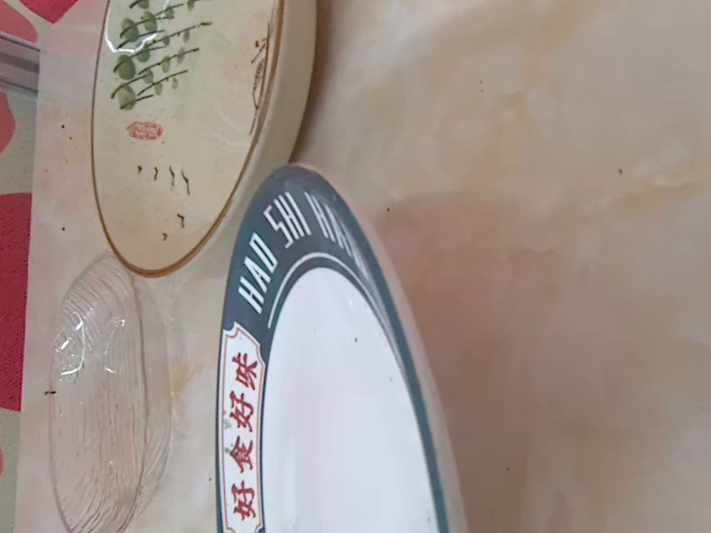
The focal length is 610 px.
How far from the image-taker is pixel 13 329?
2.011 ft

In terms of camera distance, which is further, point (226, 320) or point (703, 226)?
point (226, 320)

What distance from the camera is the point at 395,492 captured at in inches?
5.50

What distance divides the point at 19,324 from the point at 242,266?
494mm

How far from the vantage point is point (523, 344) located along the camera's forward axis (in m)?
0.167

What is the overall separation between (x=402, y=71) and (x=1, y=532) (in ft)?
1.856

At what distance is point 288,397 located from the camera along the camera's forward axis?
19.5 cm

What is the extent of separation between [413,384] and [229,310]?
136 mm

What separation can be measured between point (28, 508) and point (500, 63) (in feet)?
1.608

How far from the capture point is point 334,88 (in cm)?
25.3

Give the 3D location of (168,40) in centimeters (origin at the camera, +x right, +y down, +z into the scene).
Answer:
(-9.3, -10.8, 35.6)

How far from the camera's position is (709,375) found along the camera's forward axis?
12.5 cm

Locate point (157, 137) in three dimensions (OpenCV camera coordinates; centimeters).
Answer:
(-10.0, -6.1, 35.6)

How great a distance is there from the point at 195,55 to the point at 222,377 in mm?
178

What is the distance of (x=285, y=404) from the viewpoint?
0.198 m

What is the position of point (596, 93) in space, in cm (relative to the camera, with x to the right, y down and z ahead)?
(6.6, -4.3, 15.9)

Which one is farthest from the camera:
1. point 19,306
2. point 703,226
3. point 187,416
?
point 19,306

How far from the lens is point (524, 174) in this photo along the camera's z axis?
17.4 centimetres

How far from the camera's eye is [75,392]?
44.3 centimetres

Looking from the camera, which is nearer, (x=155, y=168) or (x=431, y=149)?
(x=431, y=149)

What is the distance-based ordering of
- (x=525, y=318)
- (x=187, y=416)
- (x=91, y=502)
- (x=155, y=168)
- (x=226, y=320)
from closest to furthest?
(x=525, y=318)
(x=226, y=320)
(x=187, y=416)
(x=155, y=168)
(x=91, y=502)

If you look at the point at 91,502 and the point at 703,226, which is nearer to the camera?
the point at 703,226

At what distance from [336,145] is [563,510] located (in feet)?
0.513
